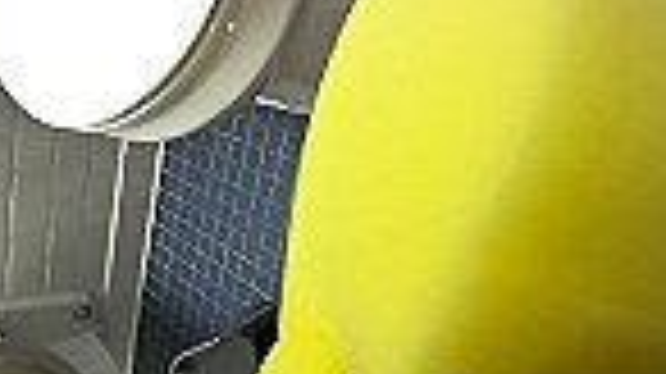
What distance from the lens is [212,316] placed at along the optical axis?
1022mm

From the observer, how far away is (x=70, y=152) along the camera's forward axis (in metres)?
0.938

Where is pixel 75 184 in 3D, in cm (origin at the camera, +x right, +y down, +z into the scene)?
(-63.5, -0.5, 96.8)

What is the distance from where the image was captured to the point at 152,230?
1.152 meters

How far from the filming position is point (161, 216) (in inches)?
44.08

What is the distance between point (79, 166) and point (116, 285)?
37.2 cm

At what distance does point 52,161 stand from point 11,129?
0.105 metres

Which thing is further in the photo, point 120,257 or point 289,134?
point 120,257

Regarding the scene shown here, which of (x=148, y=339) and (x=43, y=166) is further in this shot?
(x=148, y=339)

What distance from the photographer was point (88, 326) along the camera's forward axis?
1.092 metres

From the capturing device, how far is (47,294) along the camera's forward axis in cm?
98.7

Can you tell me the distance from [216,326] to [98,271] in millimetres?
376

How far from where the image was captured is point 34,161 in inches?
34.82

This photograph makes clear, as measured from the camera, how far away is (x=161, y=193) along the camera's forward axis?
3.651ft

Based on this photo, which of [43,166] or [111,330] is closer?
[43,166]

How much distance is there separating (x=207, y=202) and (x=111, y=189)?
271 millimetres

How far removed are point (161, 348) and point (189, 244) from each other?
0.365m

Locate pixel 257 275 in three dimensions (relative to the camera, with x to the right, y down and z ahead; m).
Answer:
(-0.175, 0.207, 0.919)

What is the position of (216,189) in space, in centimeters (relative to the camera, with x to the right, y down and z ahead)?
(-28.8, 0.6, 98.3)

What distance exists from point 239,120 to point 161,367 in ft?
2.583

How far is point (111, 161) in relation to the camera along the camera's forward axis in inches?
40.28
